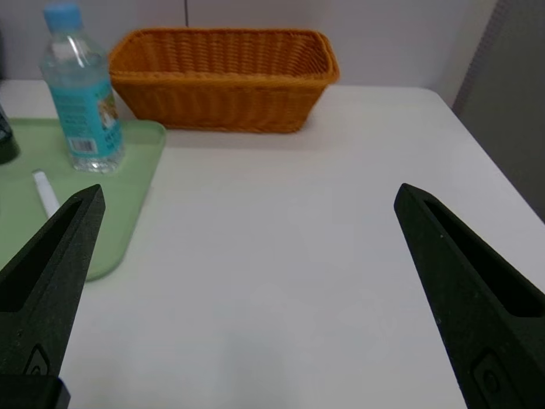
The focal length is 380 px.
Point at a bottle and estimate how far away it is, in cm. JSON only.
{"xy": [73, 62], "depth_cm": 35.5}
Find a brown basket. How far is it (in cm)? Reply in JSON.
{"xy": [201, 79], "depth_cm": 42.8}
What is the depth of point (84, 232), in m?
0.10
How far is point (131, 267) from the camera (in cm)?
33.3
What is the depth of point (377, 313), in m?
0.29
